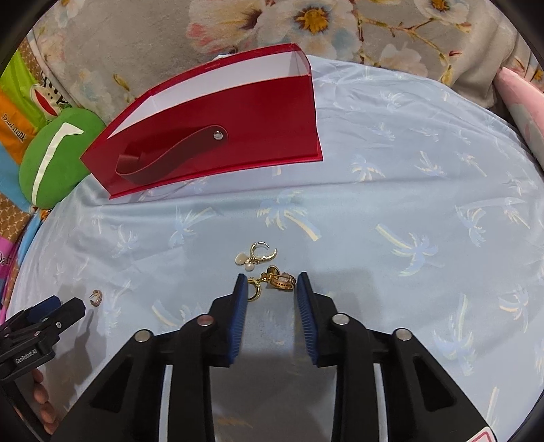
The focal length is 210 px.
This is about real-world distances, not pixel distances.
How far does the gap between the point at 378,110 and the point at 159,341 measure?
1.221ft

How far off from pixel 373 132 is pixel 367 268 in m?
0.198

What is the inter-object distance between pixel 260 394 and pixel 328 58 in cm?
53.7

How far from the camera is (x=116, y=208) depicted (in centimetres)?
22.5

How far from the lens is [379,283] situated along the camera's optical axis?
0.389 feet

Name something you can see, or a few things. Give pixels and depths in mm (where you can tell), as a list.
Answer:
- floral grey blanket (340, 30)
- pink pillow (524, 101)
- pearl-drop earring (257, 255): 149 mm

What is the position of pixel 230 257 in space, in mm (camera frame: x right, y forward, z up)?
(-32, 153, -21)

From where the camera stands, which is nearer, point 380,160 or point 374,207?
point 374,207

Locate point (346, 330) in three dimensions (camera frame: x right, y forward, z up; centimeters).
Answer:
(2.7, 6.9, -3.8)

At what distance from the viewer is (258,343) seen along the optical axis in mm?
109

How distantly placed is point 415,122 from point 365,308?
0.968ft

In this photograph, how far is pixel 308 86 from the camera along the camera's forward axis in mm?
143

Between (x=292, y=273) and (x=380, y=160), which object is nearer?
(x=292, y=273)

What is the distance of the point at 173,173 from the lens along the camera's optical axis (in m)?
0.231

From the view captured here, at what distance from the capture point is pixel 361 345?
61 mm

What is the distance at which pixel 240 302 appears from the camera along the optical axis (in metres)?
0.095

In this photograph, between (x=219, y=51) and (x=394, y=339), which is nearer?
(x=394, y=339)

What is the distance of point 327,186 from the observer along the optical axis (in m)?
0.177
